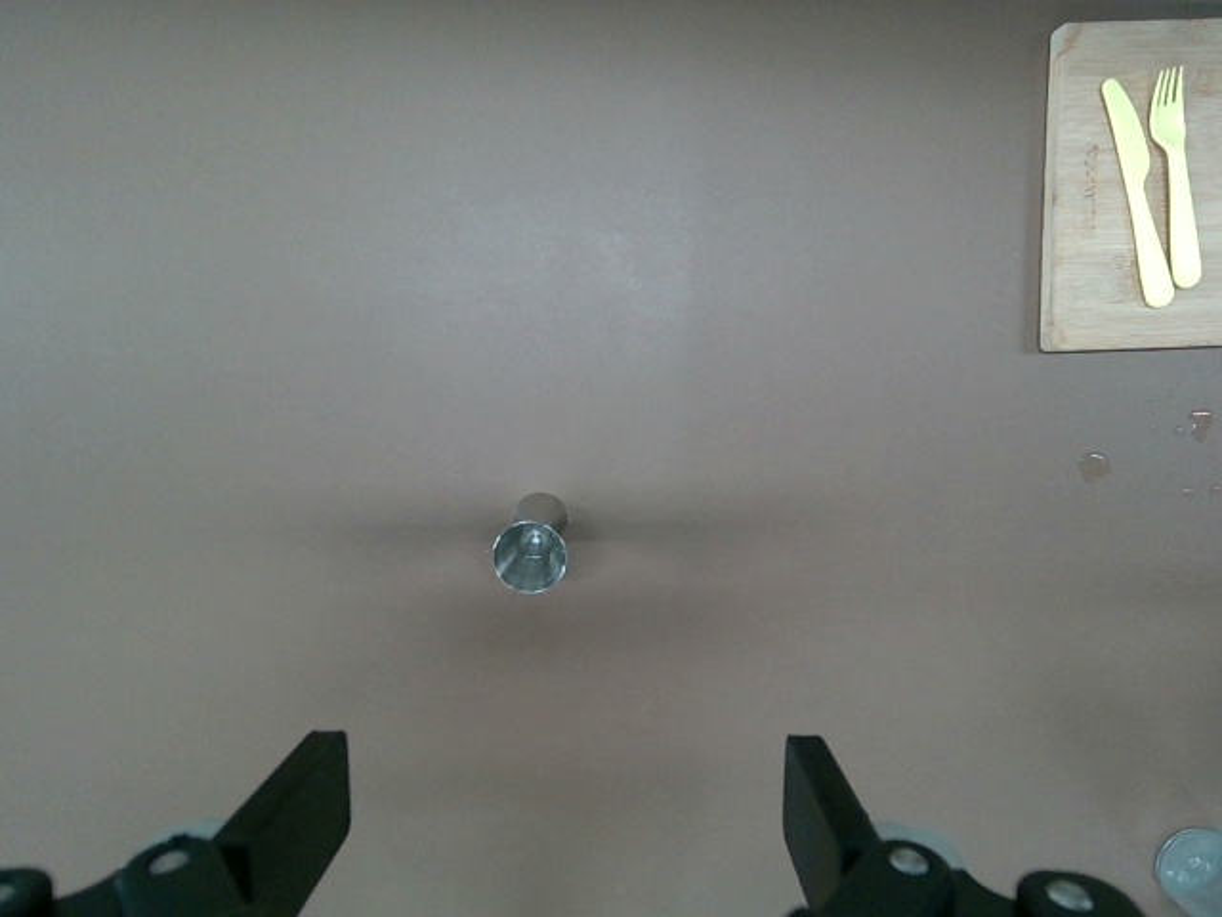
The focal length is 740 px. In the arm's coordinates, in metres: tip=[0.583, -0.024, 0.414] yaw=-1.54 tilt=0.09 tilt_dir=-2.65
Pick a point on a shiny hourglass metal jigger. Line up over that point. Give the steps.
Shiny hourglass metal jigger: at (529, 554)
Where the gripper would land: (582, 456)
Offset right in the image: about -0.036 m
Offset up in the image: about -0.049 m
Image right, in the arm's axes = (cos(yaw), sin(yaw)) = (cos(-1.54), sin(-1.54)) = (0.031, -1.000)
Image up, in the arm's axes = (-sin(yaw), cos(yaw)) = (1.000, 0.031)
Move = offset right * image right + offset up * image up = -0.036 * (0.031, -1.000) + (-0.049) * (1.000, 0.031) = (-0.050, 0.034) m
New position = tip + move = (0.583, -0.024) + (-0.050, 0.034) = (0.533, 0.010) m
Length of the move = sqrt((-0.050)^2 + 0.034^2) = 0.060 m
Already lined up (within 0.02 m)? 0.060 >= 0.02, so no
